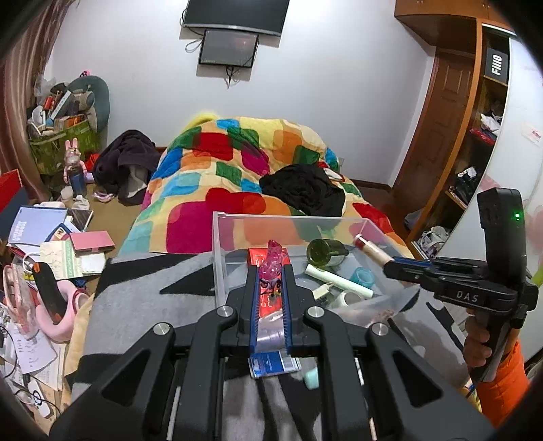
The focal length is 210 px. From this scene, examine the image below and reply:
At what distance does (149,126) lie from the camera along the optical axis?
4.534 ft

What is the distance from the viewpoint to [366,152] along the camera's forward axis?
2.05 m

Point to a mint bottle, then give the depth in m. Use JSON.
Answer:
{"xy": [312, 378], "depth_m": 0.154}

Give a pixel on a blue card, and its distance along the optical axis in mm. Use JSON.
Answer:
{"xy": [273, 363], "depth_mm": 171}

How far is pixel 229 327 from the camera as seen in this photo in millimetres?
72

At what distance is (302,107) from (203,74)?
2.876ft

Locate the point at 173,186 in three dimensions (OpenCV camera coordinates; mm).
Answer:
(-306, -100, 591)

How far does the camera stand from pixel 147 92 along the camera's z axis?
1194 millimetres

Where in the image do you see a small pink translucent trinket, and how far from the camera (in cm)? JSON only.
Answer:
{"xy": [273, 259], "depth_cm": 13.4}

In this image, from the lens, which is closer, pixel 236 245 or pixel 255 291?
pixel 255 291

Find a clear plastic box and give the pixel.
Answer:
[220, 251]

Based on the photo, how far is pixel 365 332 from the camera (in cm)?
6.5

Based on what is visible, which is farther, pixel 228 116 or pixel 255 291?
pixel 228 116

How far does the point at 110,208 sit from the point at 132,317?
0.73 meters

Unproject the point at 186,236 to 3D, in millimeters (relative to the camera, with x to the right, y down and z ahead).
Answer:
(-177, 36, 408)

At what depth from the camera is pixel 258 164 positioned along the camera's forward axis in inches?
32.34

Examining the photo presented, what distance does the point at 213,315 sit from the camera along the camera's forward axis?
0.07m

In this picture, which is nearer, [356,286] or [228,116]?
[356,286]

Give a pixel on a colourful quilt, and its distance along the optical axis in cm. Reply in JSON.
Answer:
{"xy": [237, 176], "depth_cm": 72.9}

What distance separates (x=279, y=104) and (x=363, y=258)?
1.60 metres

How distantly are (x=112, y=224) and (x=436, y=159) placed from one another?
2.56m

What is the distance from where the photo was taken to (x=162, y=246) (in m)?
0.38
